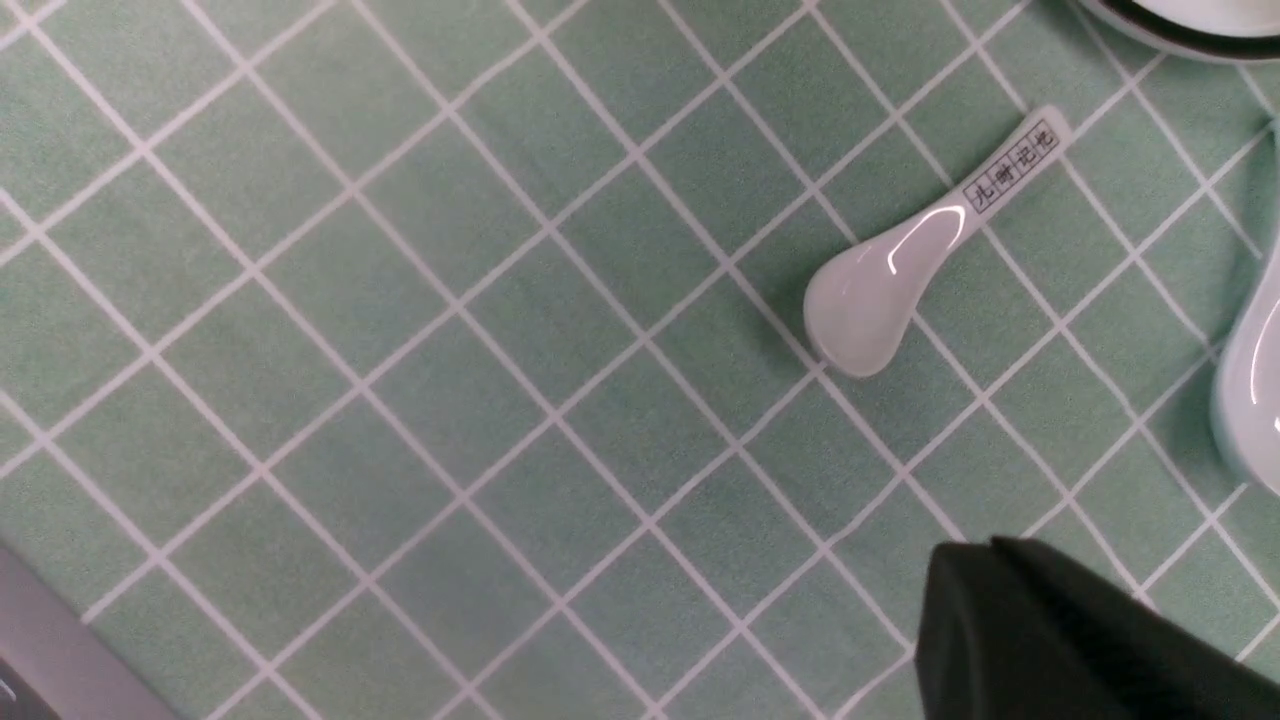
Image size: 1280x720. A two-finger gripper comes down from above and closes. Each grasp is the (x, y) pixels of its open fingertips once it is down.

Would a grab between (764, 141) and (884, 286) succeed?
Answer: No

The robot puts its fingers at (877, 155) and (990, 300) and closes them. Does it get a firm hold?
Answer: Yes

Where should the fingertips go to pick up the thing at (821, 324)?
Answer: [[791, 221], [936, 355]]

